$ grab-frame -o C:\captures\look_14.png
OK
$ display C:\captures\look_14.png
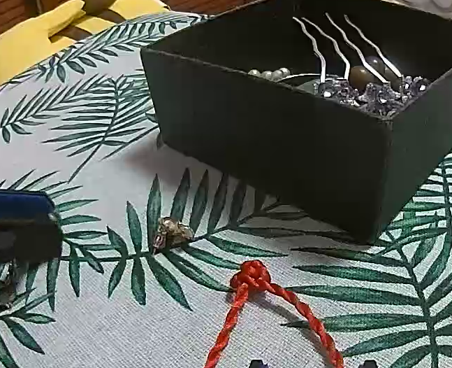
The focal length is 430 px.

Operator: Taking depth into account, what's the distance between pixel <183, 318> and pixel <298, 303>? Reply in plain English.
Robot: The Euclidean distance from pixel <183, 318> to pixel <298, 303> measures 4.1 cm.
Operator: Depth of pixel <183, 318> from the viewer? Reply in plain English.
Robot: The range from the camera to pixel <183, 318> is 14.5 cm.
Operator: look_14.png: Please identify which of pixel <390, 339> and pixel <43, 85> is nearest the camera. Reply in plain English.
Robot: Between pixel <390, 339> and pixel <43, 85>, the one that comes first in depth is pixel <390, 339>.
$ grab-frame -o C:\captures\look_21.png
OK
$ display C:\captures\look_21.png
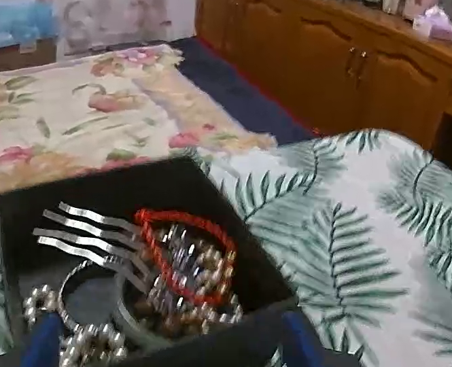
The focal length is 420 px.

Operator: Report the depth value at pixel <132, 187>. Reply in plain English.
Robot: Pixel <132, 187> sits 25.6 cm from the camera.
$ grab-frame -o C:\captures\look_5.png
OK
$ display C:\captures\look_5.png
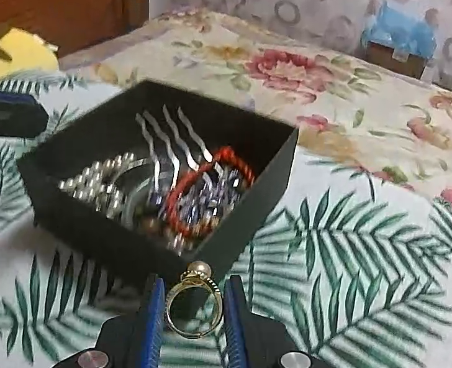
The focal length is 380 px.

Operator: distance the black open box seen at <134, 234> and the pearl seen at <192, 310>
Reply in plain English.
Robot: The actual distance between the black open box seen at <134, 234> and the pearl seen at <192, 310> is close to 5.4 cm.
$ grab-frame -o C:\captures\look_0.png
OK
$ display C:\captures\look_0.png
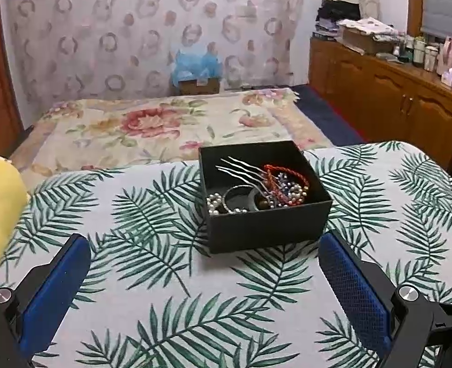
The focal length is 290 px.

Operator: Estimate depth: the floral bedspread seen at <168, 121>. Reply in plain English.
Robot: In camera coordinates, the floral bedspread seen at <168, 121> has a depth of 120.6 cm.
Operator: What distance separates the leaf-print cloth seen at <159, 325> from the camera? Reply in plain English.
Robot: The estimated depth of the leaf-print cloth seen at <159, 325> from the camera is 22.5 cm.
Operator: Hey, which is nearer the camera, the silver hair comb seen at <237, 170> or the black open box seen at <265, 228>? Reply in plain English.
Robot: Looking at the silver hair comb seen at <237, 170> and the black open box seen at <265, 228>, what sits nearer the lens is the black open box.
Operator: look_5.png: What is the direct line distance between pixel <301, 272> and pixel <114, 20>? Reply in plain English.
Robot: Pixel <301, 272> and pixel <114, 20> are 132.0 cm apart.
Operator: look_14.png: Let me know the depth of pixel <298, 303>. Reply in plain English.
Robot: Pixel <298, 303> has a depth from the camera of 13.9 cm.
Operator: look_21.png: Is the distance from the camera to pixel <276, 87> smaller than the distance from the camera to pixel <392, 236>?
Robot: No
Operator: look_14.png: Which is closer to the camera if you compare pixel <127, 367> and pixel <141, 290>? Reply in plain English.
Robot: Checking pixel <127, 367> against pixel <141, 290>, the one with less depth is pixel <127, 367>.
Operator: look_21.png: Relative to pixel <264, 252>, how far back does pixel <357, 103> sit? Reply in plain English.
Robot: Relative to pixel <264, 252>, pixel <357, 103> is further back by 128.6 cm.
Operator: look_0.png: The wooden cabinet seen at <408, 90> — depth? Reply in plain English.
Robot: The distance from the camera to the wooden cabinet seen at <408, 90> is 127.9 cm.
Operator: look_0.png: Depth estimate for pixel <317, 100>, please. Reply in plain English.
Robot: The camera's distance to pixel <317, 100> comes out to 139.8 cm.
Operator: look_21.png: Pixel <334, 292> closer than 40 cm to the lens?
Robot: Yes
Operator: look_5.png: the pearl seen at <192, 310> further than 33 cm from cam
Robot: No
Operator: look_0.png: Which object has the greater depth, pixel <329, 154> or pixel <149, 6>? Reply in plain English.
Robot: Comparing how far pixel <329, 154> and pixel <149, 6> are from the camera, the farther is pixel <149, 6>.
